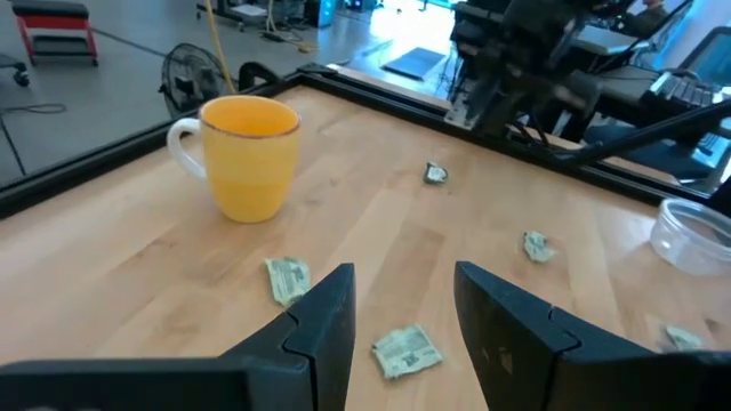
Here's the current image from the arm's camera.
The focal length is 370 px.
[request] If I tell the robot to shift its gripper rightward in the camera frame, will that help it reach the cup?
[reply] no
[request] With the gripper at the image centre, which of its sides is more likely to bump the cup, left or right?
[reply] left
